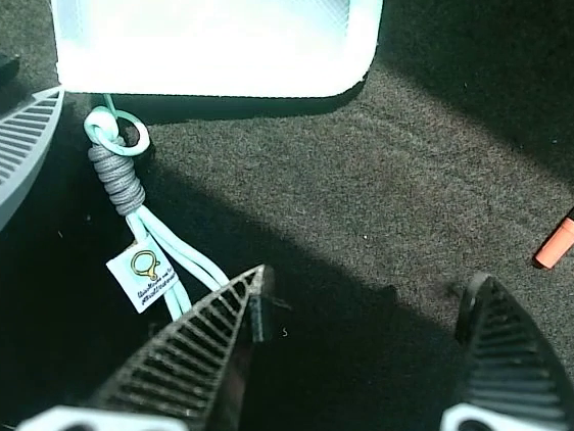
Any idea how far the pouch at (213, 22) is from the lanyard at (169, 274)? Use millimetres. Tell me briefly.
123 millimetres

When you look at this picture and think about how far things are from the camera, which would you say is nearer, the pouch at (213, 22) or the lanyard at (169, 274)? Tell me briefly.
Looks like the pouch.

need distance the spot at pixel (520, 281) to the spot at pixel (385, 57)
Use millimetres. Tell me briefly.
Just about 134 millimetres.

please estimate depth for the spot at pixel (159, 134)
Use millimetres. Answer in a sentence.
I'd say 217 millimetres.

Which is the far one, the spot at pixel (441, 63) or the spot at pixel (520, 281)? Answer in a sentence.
The spot at pixel (520, 281) is farther.

